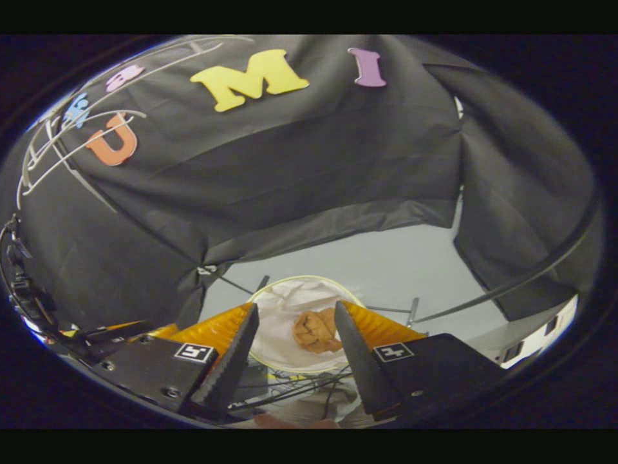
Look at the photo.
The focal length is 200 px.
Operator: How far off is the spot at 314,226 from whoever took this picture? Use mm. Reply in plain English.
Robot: Roughly 1121 mm.
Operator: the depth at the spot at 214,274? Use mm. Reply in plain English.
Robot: The spot at 214,274 sits about 1082 mm away.
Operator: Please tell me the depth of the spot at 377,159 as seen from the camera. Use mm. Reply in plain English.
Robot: 785 mm.
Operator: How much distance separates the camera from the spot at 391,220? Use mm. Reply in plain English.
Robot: I'd estimate 1023 mm.
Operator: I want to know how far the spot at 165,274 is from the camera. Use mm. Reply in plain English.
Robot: Around 829 mm.
